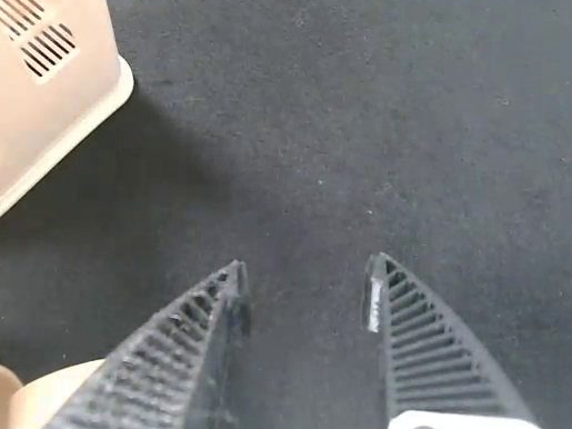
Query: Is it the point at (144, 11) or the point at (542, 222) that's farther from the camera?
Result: The point at (144, 11).
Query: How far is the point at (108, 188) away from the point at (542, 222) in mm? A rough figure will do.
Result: Straight line: 201 mm.
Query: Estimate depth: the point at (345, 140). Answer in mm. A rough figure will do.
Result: About 246 mm from the camera.
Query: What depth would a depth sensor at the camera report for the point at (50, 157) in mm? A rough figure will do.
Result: About 240 mm.
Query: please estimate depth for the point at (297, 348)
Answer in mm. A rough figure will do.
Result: Roughly 210 mm.
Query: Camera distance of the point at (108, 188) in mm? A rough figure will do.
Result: Around 239 mm.
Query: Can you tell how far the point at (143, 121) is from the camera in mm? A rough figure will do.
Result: The depth is 252 mm.
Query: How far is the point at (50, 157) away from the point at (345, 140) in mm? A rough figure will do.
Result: Looks like 141 mm.
